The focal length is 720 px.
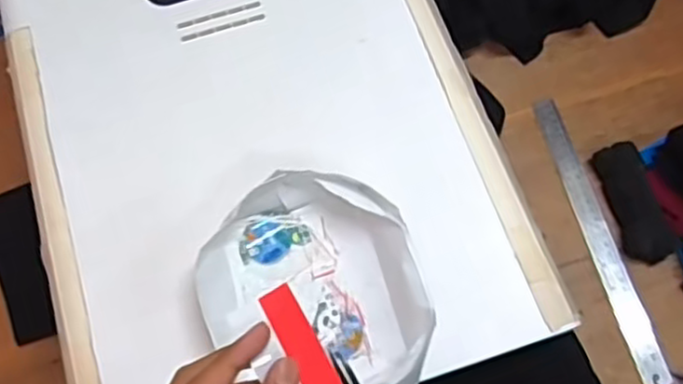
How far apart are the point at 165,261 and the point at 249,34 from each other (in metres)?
0.226

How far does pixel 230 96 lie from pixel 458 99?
0.680 ft

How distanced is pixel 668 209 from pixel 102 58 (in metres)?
0.601

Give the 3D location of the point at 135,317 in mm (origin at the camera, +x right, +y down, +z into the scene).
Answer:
(-167, 101, 582)

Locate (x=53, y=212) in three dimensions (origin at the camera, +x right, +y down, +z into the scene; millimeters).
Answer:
(-247, 17, 607)

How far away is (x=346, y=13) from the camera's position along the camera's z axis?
66.7 cm

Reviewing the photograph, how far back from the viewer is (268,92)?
64.8 cm

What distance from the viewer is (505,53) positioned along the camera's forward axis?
85.8cm

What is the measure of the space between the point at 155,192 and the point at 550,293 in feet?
1.119

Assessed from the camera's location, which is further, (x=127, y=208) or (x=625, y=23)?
(x=625, y=23)

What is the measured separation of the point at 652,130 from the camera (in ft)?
2.713

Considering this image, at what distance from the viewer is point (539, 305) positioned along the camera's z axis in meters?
0.589

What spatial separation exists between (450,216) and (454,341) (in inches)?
4.05

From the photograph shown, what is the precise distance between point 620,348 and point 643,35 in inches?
14.83

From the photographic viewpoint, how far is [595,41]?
865 mm

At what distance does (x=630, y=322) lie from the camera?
74.9cm

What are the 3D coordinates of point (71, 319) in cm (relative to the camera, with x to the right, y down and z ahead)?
(-21.9, 10.2, 57.9)

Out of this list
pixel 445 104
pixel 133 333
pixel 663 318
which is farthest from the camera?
pixel 663 318

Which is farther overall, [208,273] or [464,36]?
[464,36]

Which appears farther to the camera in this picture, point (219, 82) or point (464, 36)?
point (464, 36)

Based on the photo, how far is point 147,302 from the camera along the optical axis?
587 mm

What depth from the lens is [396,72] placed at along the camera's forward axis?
0.651 meters

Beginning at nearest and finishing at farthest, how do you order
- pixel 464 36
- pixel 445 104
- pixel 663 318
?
pixel 445 104 → pixel 663 318 → pixel 464 36
